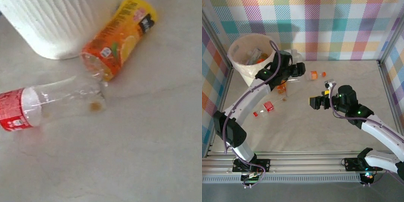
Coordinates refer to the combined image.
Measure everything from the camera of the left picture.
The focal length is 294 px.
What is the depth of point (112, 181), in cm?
35.5
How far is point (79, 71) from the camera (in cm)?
49.6
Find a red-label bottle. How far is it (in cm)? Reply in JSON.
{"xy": [19, 109], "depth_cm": 42.1}
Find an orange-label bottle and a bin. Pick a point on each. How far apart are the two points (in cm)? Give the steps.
Orange-label bottle: at (122, 42), depth ≈ 42.3 cm
Bin: at (70, 5), depth ≈ 43.2 cm
Difference across the image ≈ 9.4 cm
Depth difference = 43.2 - 42.3 = 0.9 cm
Distance = √(difference across the image² + depth difference²) = √(9.4² + 0.9²) = 9.4 cm
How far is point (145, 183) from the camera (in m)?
0.34
